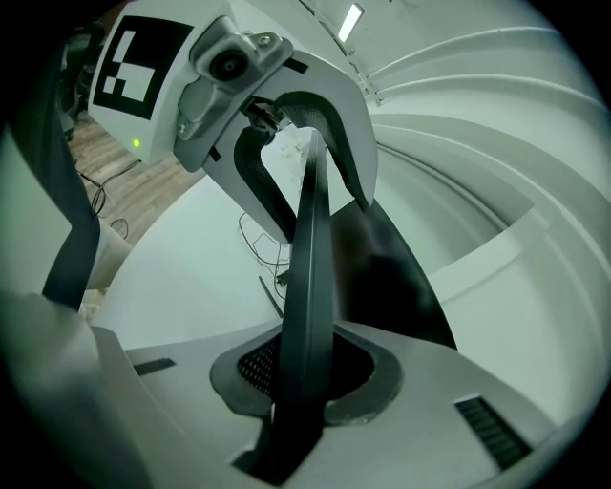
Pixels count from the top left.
The point at (x=233, y=148) vs the point at (x=273, y=200), which is nearer the lens?
Options: the point at (x=233, y=148) | the point at (x=273, y=200)
the point at (x=233, y=148)
What is the depth value of the point at (x=365, y=155)?
Options: 120 mm | 289 mm | 186 mm | 77 mm
77 mm
Which is farther from the spot the photo was taken from, the point at (x=346, y=176) or the point at (x=336, y=112)?
Options: the point at (x=336, y=112) | the point at (x=346, y=176)
the point at (x=346, y=176)
quick check: the point at (x=312, y=176) or the point at (x=352, y=123) closer to cam?
Options: the point at (x=312, y=176) | the point at (x=352, y=123)
the point at (x=352, y=123)
Give me the direct distance from the point at (x=365, y=155) to the point at (x=336, y=112). (Unit: mm)
31 mm
